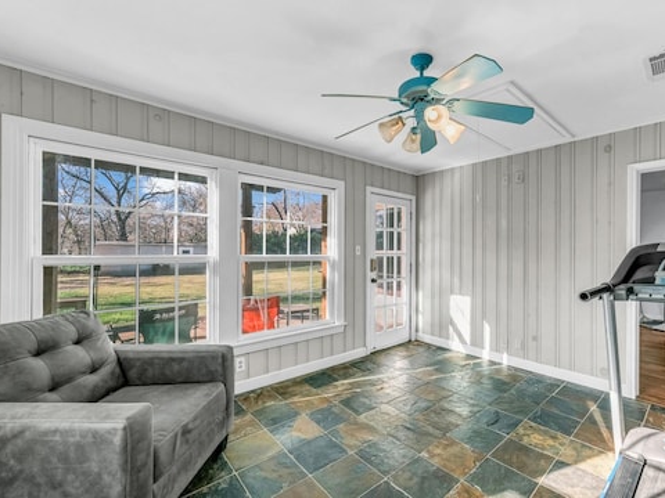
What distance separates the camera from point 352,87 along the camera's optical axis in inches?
92.9

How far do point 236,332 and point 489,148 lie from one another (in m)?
3.11

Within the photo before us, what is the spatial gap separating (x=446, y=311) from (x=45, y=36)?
13.9ft

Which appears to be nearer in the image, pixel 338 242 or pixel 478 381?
pixel 478 381

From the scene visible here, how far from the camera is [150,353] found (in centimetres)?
225

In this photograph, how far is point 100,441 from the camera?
1387 mm

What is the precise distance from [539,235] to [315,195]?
2410 millimetres

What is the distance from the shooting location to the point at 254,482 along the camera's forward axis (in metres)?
1.98

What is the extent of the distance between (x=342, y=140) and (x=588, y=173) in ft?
7.83

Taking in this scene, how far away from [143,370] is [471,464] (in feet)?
6.79

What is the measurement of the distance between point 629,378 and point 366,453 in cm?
241

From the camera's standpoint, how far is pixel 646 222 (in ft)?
18.4

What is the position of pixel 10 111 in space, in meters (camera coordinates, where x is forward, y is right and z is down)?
(2.33, -1.92, -0.83)

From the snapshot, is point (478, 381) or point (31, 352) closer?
point (31, 352)

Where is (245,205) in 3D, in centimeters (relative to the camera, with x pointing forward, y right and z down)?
(331, -77, -40)

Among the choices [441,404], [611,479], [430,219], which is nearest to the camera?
[611,479]

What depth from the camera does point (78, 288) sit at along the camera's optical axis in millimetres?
2609

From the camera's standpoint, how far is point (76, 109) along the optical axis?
8.25 ft

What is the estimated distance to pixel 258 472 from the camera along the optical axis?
6.78 ft

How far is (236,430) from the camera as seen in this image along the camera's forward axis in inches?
99.5

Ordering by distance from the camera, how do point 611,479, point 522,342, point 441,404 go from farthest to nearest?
point 522,342, point 441,404, point 611,479

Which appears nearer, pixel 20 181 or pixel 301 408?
pixel 20 181

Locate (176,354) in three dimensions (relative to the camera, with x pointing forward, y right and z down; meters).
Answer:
(2.22, -0.93, 0.65)
